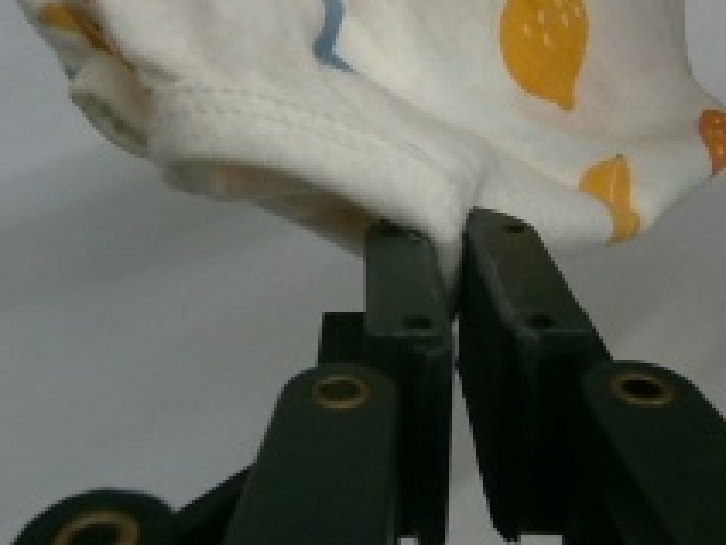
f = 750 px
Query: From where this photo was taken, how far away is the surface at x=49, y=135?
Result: 24.2 cm.
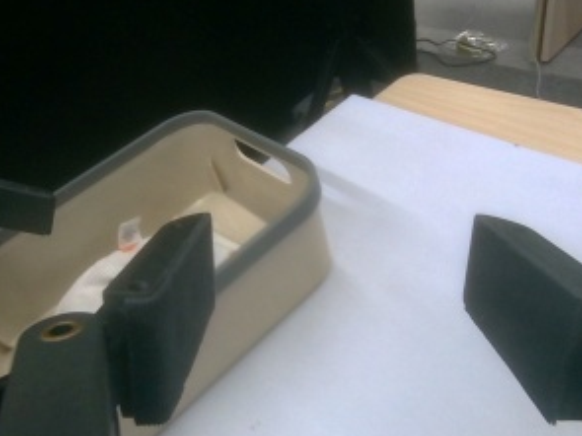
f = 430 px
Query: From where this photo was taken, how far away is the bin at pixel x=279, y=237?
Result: 26.3 cm.
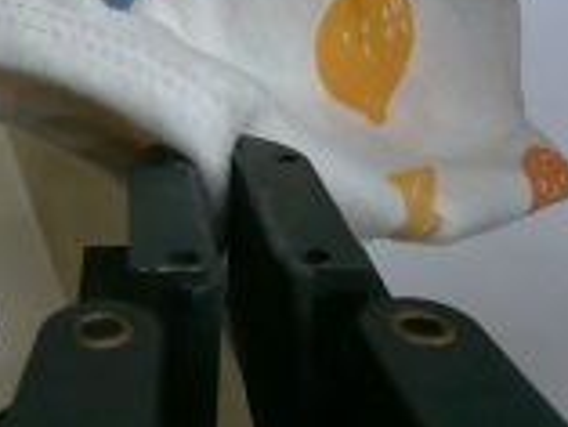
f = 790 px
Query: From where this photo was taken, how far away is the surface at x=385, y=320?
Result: 7.3 cm.
